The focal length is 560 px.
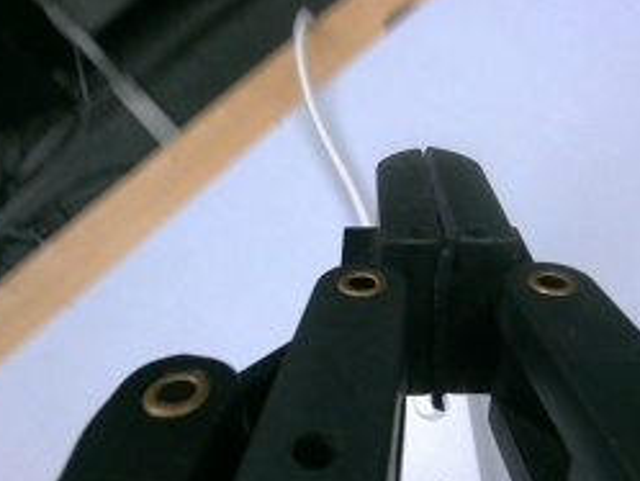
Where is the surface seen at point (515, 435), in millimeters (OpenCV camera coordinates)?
(28, 28, 77)

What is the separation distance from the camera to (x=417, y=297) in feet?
0.277

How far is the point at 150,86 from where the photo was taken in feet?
6.089

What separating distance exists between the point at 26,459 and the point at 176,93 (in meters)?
1.546

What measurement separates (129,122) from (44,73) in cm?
29.2

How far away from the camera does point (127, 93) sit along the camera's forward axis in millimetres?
1774

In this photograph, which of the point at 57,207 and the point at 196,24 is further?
the point at 196,24

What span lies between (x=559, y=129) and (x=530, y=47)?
0.266 ft

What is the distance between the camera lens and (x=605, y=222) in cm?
29.1

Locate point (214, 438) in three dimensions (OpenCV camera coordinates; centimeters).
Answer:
(-1.0, 2.0, 5.8)

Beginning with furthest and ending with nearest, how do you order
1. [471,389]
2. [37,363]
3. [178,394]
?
[37,363] → [471,389] → [178,394]

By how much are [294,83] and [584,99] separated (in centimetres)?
24.2

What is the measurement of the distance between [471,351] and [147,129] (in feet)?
5.758

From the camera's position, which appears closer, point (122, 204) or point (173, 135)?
point (122, 204)

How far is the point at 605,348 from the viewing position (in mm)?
61

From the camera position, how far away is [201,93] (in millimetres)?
1721

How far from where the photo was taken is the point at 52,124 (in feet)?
6.319

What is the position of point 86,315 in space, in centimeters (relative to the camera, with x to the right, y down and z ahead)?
(-16.5, 5.3, 42.0)

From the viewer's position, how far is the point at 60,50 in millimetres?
1754

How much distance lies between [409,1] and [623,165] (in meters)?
0.258

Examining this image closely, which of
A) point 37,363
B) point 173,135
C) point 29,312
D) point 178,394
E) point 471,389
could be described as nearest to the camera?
point 178,394

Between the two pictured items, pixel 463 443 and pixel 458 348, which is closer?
pixel 458 348

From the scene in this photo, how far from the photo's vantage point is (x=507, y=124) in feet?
1.153
